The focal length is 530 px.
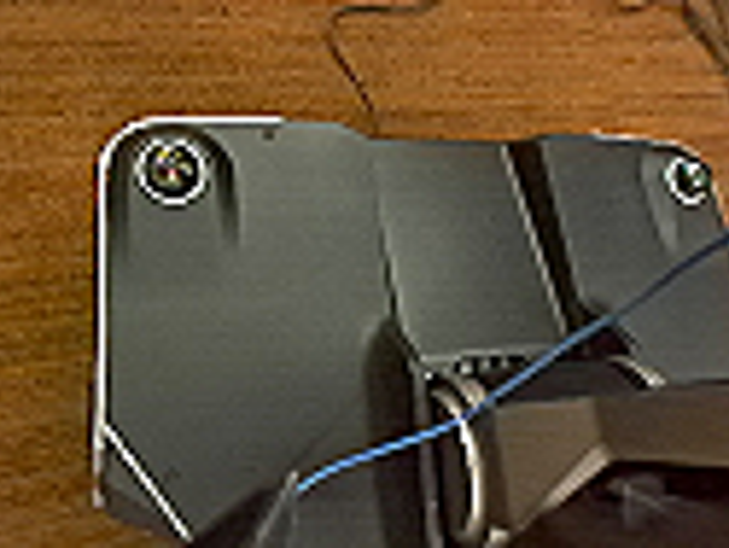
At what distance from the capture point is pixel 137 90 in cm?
72.2

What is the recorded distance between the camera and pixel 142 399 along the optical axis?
387mm

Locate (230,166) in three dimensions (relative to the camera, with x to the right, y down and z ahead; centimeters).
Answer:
(-11.3, -9.1, 45.0)

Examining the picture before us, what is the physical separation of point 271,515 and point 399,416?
0.324 metres

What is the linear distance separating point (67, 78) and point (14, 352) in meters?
0.358

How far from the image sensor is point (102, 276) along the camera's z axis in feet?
1.309

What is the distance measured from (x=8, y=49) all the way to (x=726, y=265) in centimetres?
90.2

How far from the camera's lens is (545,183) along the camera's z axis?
1.793ft

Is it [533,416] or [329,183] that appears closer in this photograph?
[533,416]

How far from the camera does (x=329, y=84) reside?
0.782 m

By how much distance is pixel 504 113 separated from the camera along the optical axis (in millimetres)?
861

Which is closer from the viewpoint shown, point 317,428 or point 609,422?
point 609,422

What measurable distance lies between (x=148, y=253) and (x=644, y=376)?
38.7 centimetres

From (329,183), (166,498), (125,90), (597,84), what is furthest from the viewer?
(597,84)

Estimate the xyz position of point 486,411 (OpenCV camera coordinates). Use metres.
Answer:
(0.079, 0.088, 0.338)

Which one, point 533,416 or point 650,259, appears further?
point 650,259

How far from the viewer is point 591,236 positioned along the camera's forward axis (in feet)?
1.763

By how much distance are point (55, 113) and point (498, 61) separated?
66.2 cm

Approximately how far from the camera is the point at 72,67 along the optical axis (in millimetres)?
706

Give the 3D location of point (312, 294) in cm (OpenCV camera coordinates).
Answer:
(-4.3, 1.7, 43.4)

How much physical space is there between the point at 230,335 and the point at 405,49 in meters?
0.603

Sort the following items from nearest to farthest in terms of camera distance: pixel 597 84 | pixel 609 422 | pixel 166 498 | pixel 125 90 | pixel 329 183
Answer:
pixel 609 422 → pixel 166 498 → pixel 329 183 → pixel 125 90 → pixel 597 84

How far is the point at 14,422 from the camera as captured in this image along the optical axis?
0.615 metres
